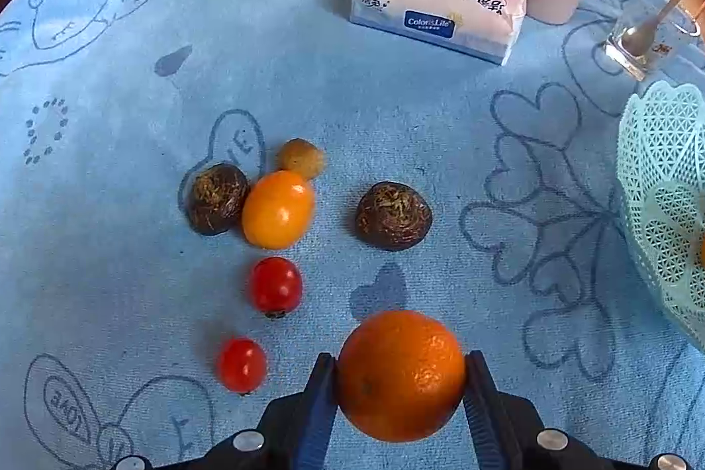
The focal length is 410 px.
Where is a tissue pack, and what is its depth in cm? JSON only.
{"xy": [435, 0], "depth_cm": 24.9}
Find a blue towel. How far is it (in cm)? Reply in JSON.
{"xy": [67, 314], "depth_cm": 19.1}
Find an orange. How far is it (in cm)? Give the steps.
Pixel: (402, 371)
Endpoints: (337, 376), (465, 376)
Size in the image = 465 - 337 = 128 px
Real size ~ 3.4 cm
Depth = focal length * real size / size in the image = 410 * 3.4 / 128 = 10.9 cm
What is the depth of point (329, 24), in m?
0.282
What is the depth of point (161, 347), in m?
0.194
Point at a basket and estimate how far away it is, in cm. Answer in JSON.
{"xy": [685, 152], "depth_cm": 25.9}
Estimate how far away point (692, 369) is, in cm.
21.3
